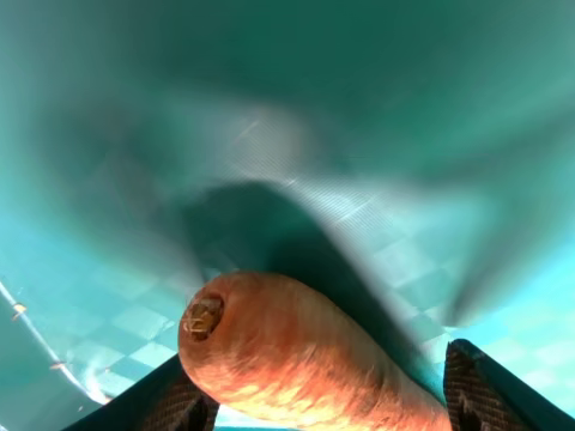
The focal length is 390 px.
**How far off is the carrot at (x=278, y=354) from the hand's fingertips in cm? Round it. Format: JSON**
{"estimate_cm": 3}

